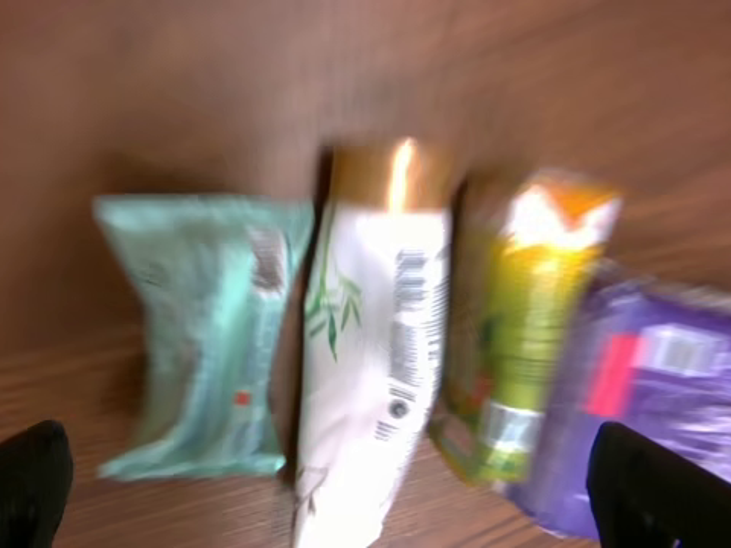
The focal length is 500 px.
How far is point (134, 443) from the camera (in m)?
0.213
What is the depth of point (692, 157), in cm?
24.4
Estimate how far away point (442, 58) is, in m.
0.217
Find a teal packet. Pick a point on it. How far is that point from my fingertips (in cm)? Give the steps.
Where the fingertips would meet: at (317, 450), depth ≈ 9.5 cm
Teal packet: at (209, 250), depth ≈ 19.6 cm
Ahead = object depth - fingertip depth = 19.6 - 9.5 = 10.1 cm
Right of the fingertips ≈ -4.4 cm
Down from the fingertips ≈ -4.4 cm
Straight-line distance = √(ahead² + right² + down²) = √(10.1² + (-4.4)² + (-4.4)²) = 11.9 cm
